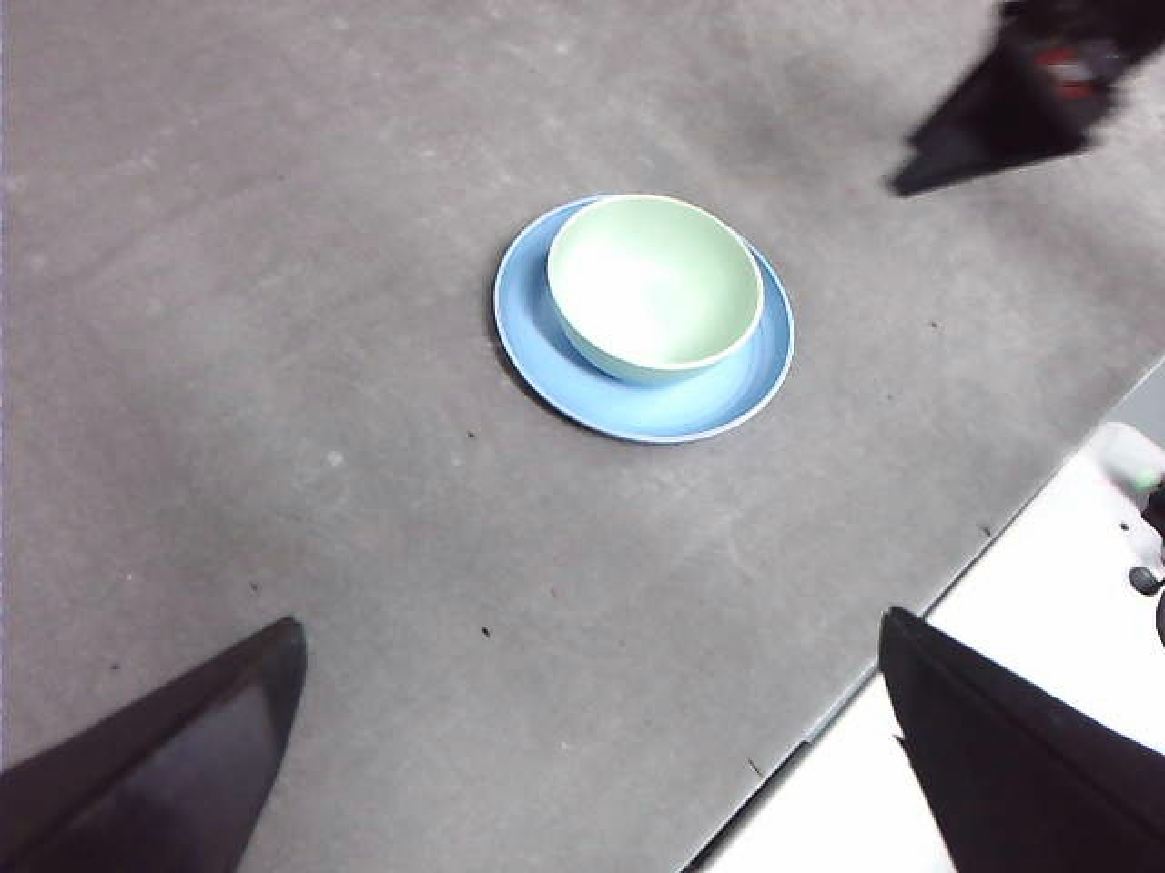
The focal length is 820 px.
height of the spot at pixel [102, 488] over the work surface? 0 mm
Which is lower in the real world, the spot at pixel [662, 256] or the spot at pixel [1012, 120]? The spot at pixel [662, 256]
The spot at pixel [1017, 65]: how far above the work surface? 227 mm
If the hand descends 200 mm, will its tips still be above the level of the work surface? Yep
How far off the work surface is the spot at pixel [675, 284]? 16 mm
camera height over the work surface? 445 mm
